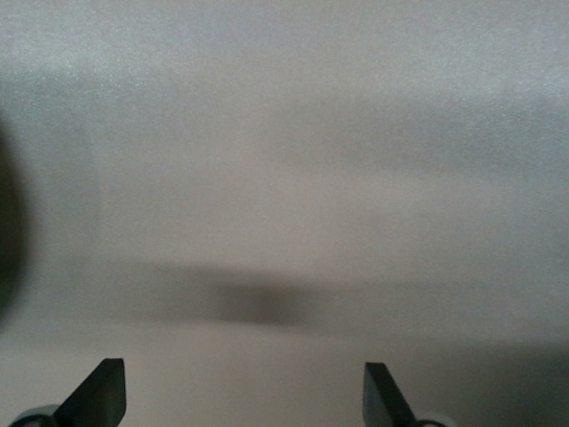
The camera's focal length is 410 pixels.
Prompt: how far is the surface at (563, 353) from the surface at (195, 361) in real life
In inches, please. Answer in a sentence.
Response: Measured point to point, the surface at (195, 361) and the surface at (563, 353) are 7.9in apart.

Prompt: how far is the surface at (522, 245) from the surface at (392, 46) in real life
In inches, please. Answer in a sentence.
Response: Measured point to point, the surface at (392, 46) and the surface at (522, 245) are 4.6in apart.

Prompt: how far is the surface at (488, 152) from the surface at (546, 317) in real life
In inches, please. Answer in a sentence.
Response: Measured point to point, the surface at (546, 317) and the surface at (488, 152) are 3.8in apart.

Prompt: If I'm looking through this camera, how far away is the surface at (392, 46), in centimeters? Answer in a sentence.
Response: The distance from the camera to the surface at (392, 46) is 18.0cm.

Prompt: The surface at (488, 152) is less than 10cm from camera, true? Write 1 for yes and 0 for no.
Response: 0

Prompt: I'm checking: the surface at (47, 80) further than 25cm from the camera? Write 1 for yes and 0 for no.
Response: 0

